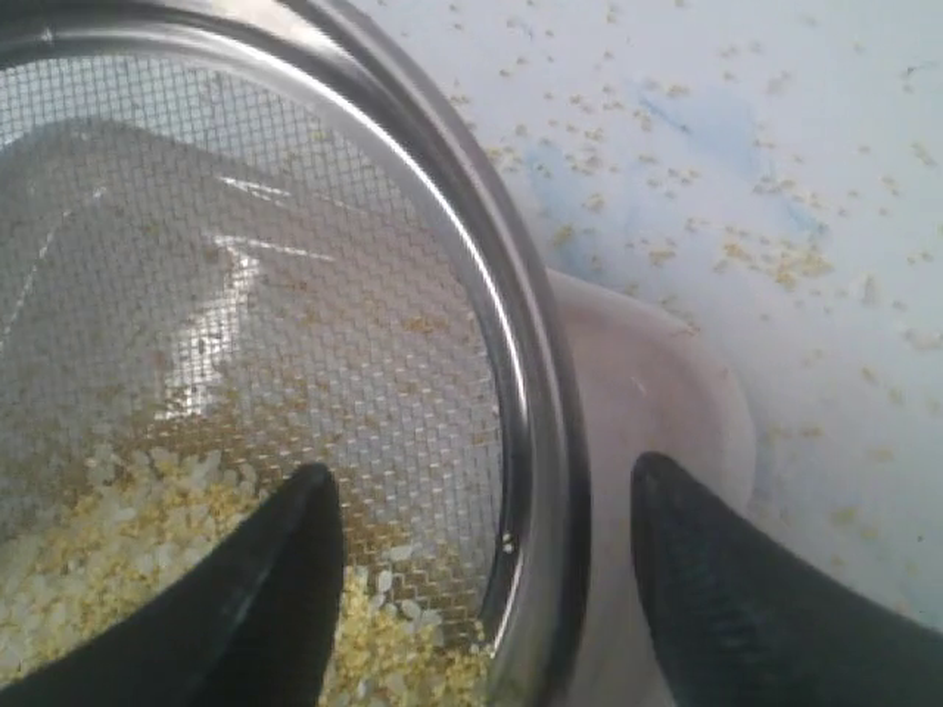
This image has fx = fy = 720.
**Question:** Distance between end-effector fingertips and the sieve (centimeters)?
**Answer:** 8.1 cm

